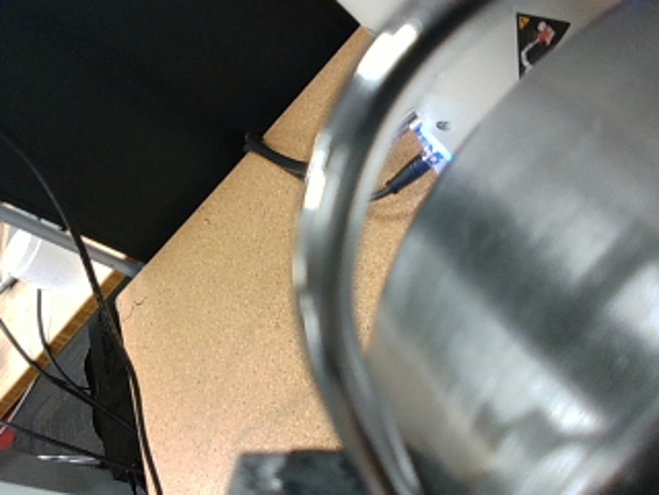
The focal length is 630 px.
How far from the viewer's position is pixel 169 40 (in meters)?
0.610

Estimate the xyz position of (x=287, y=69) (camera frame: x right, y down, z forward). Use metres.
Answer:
(-0.056, -0.187, 0.665)

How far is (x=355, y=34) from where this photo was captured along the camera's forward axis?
65.5cm

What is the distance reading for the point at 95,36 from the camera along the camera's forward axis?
586mm

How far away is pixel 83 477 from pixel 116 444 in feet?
1.631

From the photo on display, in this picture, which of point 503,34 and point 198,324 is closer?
point 503,34

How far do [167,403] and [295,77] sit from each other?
1.162ft

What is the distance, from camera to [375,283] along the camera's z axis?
19.00 inches

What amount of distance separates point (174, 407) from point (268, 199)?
0.708 ft

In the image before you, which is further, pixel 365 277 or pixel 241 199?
pixel 241 199

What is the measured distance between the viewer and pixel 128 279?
30.11 inches

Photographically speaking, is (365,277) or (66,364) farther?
(66,364)

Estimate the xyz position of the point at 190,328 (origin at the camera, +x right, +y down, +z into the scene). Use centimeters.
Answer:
(-14.7, 8.1, 61.8)

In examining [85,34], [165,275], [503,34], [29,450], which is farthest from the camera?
[29,450]

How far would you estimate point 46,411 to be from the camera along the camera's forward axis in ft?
7.710

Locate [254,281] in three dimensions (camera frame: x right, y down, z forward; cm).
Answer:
(-8.0, 3.3, 58.3)

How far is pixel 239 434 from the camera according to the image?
508 mm

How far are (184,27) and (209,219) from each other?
19.6cm

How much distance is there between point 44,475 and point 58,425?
0.937m

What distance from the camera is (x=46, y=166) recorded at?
63.7 cm

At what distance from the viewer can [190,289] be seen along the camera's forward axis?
0.648 metres

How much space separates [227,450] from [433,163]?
0.916ft

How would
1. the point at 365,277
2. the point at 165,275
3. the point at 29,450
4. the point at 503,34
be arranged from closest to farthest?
the point at 503,34 < the point at 365,277 < the point at 165,275 < the point at 29,450
